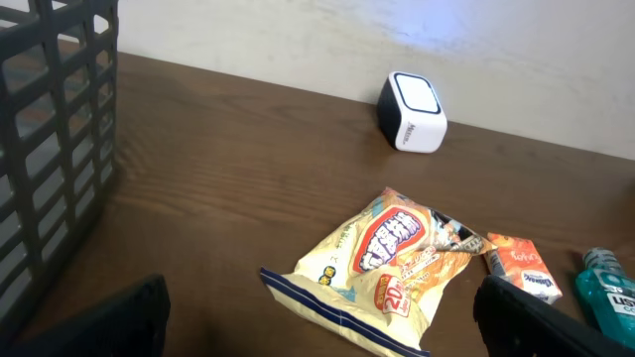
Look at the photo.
The axial distance from the jaws to the blue Listerine bottle is 0.169 m.
The gap from the gripper tips to the snack bag at [362, 287] is around 0.170 m.
The blue Listerine bottle is positioned to the gripper's right.
